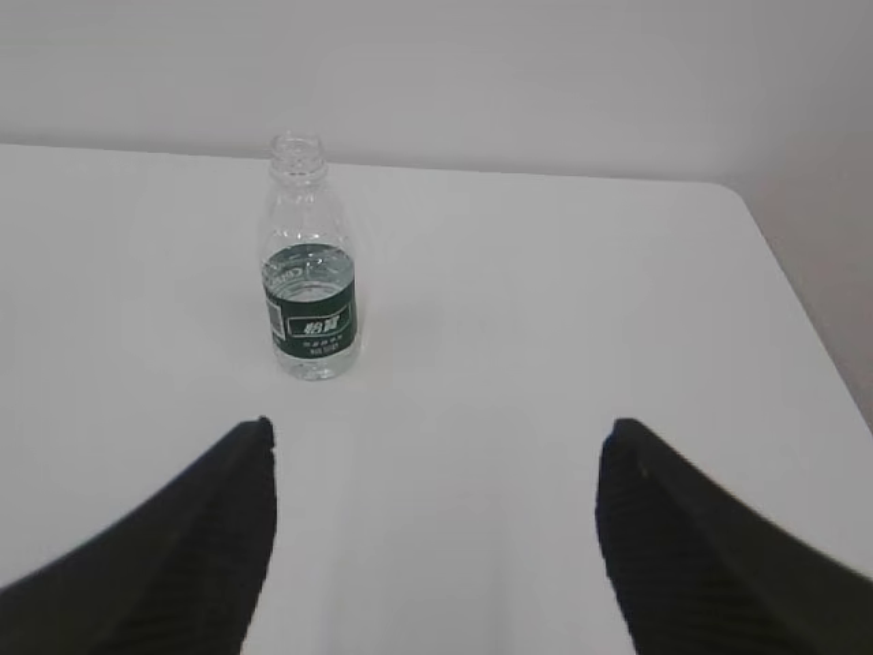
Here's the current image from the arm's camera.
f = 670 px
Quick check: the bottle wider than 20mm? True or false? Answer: true
